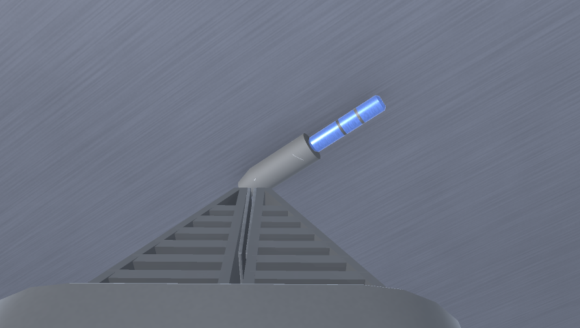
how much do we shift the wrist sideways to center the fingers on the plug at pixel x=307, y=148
right: 17 millimeters
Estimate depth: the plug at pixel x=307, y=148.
153 millimeters
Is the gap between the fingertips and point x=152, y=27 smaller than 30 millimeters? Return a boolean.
false
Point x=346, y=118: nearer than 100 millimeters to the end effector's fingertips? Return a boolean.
true
